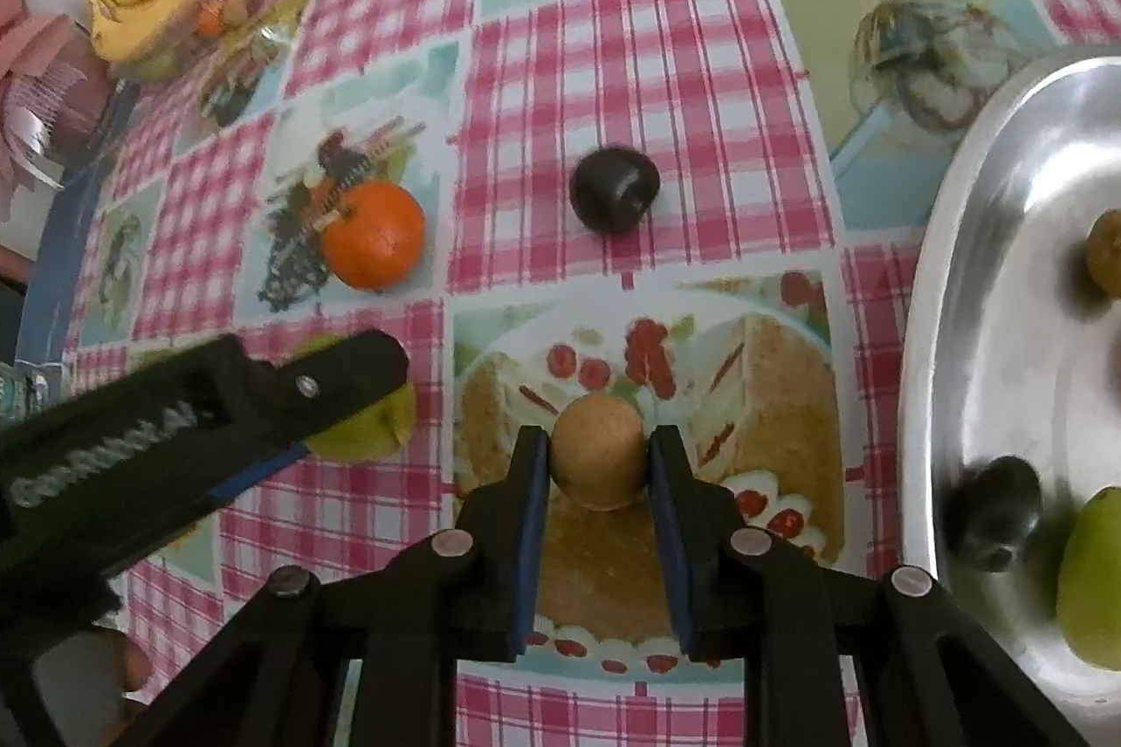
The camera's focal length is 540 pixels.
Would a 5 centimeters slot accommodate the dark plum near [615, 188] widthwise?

yes

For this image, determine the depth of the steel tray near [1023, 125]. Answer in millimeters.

Close to 105 millimeters.

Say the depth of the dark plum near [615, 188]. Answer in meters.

The camera is 0.145 meters from the dark plum near [615, 188].

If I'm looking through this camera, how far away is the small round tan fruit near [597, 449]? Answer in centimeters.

Looks like 11.1 centimeters.

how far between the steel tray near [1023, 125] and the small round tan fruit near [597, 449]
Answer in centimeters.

14.1 centimeters or so.

